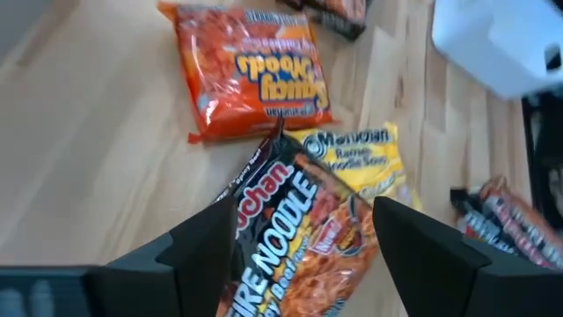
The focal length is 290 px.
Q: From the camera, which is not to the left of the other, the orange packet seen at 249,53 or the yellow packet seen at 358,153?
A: the yellow packet
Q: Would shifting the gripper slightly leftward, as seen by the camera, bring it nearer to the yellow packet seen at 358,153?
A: no
